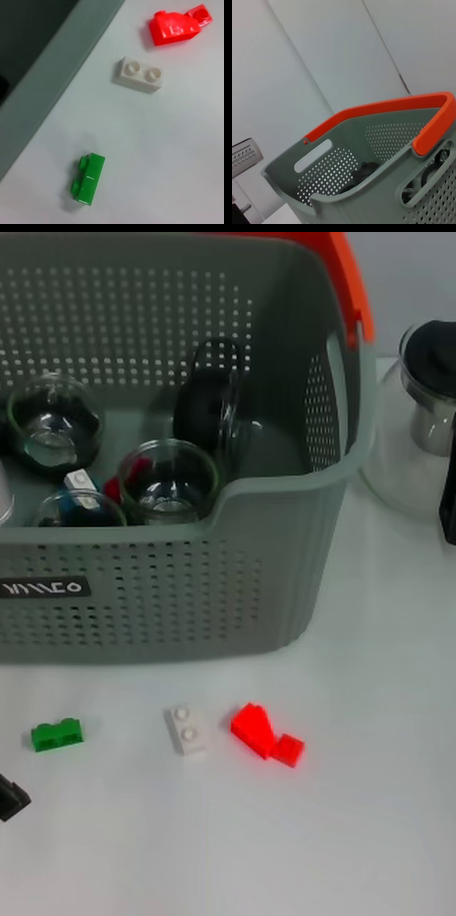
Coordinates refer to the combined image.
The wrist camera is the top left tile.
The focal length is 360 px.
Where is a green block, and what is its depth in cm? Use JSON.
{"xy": [88, 178], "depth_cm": 23.0}
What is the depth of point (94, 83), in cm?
26.1
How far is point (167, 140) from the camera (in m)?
0.259
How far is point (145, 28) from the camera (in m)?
0.280
